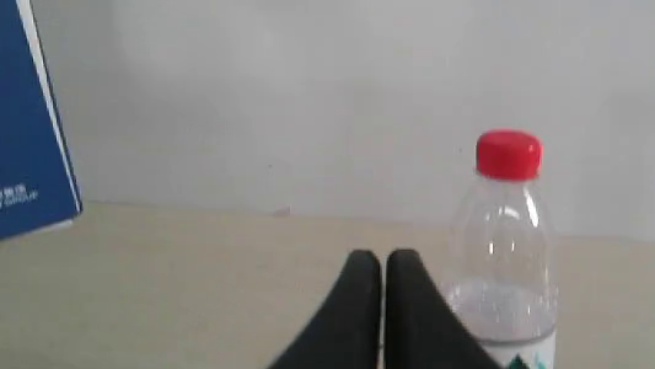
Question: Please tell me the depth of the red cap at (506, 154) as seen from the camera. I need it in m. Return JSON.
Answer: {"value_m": 0.290}

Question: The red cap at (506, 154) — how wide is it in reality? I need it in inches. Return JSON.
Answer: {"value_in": 1.2}

